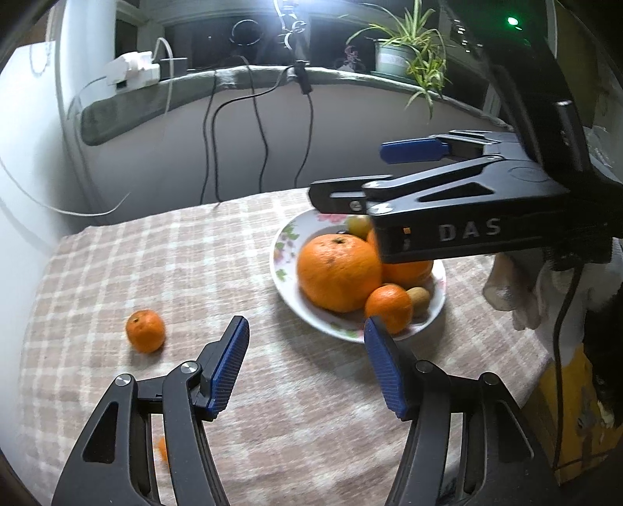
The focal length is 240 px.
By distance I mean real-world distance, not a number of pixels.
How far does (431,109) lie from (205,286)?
0.459m

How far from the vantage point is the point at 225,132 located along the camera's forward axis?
390 millimetres

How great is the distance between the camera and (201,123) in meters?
0.356

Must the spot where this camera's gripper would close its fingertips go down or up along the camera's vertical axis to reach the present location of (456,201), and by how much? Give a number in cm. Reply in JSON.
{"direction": "up", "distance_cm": 5.2}

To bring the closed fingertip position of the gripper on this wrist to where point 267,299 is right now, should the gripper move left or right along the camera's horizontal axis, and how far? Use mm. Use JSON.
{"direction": "left", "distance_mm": 38}

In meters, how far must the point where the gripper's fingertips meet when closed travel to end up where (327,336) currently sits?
0.080

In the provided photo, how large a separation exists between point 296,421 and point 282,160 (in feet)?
1.506

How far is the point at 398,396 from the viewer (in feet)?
0.210

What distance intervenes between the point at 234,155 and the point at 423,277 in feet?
1.322

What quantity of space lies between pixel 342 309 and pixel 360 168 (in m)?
0.444

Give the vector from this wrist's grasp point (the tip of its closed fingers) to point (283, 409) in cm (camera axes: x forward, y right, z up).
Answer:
(2.2, -1.7, -7.8)

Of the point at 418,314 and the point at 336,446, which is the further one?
the point at 418,314

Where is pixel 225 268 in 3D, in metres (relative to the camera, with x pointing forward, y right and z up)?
(0.249, -0.088, -0.011)

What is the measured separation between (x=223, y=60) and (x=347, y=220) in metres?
0.419

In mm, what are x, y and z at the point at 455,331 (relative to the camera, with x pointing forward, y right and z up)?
(204, 152, -75)

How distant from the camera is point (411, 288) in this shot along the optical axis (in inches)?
8.22

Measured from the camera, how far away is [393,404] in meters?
0.067

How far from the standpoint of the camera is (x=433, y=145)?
13.3cm

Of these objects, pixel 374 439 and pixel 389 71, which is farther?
pixel 389 71

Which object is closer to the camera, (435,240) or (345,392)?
(435,240)

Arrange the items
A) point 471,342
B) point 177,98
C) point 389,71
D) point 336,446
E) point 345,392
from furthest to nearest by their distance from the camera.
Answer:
point 389,71 → point 177,98 → point 471,342 → point 345,392 → point 336,446

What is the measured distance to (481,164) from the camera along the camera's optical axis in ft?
0.224

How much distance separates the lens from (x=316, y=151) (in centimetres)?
47.5

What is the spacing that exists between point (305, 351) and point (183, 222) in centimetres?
23.8

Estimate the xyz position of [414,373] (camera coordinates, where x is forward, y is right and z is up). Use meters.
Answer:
(0.072, 0.038, -0.041)

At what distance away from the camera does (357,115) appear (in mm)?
437

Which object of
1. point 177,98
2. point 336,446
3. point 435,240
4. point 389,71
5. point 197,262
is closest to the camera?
point 435,240
